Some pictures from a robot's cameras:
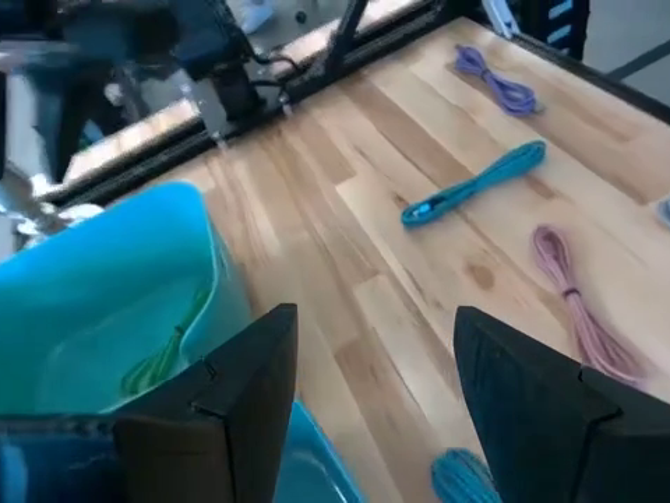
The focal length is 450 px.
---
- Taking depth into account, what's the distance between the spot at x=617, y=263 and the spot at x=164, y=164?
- Around 58.6 cm.
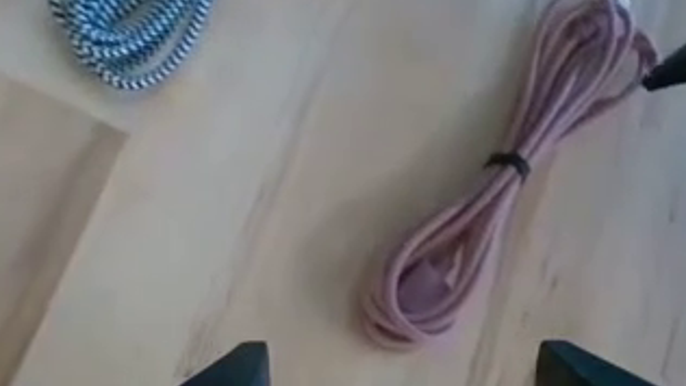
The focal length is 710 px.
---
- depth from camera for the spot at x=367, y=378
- Its depth is about 21.0 cm.
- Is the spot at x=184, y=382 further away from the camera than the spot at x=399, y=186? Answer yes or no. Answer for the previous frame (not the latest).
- no
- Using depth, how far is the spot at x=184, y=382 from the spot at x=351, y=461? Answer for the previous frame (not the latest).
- Close to 31.3 cm.
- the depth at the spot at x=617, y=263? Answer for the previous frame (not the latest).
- The spot at x=617, y=263 sits about 37.8 cm away.
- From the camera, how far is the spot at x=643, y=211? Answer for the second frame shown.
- Somewhere near 26.1 cm.
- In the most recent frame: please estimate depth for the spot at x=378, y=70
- Estimated at 23.0 cm.
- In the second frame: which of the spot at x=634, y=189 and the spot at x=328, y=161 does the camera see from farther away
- The spot at x=634, y=189 is the more distant one.
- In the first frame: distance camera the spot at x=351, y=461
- The depth is 34.5 cm.
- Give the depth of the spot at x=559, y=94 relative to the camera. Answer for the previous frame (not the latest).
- I'd say 52.6 cm.
